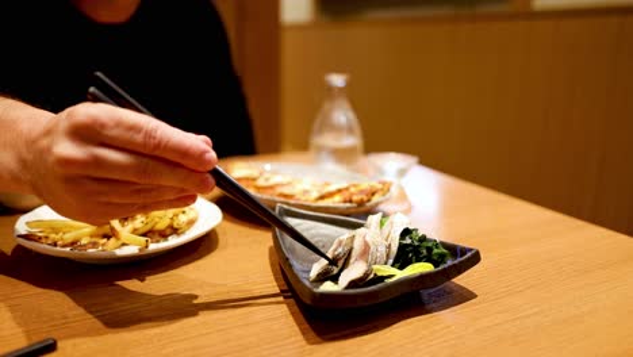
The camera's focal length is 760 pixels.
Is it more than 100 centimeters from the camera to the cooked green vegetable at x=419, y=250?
no
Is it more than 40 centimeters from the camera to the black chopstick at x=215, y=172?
yes
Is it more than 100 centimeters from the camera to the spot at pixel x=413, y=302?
no
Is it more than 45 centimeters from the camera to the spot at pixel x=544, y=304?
yes
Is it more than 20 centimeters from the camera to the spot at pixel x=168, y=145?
yes
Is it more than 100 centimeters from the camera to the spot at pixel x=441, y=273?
no
